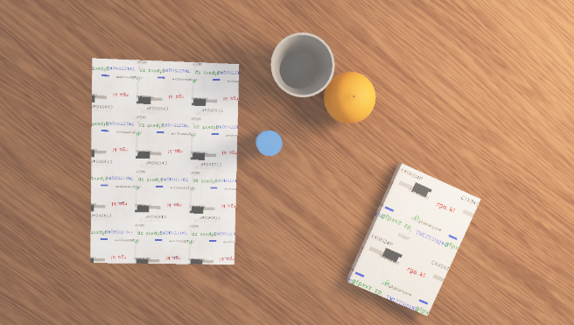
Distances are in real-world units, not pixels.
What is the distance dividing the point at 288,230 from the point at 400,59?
1.006 ft

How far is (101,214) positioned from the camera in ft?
3.067

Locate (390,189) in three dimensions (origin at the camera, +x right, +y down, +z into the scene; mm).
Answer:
(154, 40, 944)

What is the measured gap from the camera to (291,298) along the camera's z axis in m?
0.961

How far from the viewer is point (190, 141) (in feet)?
3.077

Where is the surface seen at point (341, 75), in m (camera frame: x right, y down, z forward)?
(0.077, -0.122, 0.898)

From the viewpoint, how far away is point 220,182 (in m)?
0.944

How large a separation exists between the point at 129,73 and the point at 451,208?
0.515m

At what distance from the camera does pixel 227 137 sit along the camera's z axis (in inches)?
37.05

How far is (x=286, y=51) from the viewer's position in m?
0.915

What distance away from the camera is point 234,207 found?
0.947 meters

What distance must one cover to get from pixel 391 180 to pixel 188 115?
31.7 centimetres

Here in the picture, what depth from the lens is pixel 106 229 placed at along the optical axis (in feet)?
3.073

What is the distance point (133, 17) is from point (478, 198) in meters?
0.573

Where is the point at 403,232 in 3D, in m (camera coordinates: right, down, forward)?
(0.175, 0.105, 0.948)

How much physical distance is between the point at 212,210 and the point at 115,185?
0.146 m

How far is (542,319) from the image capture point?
990 mm
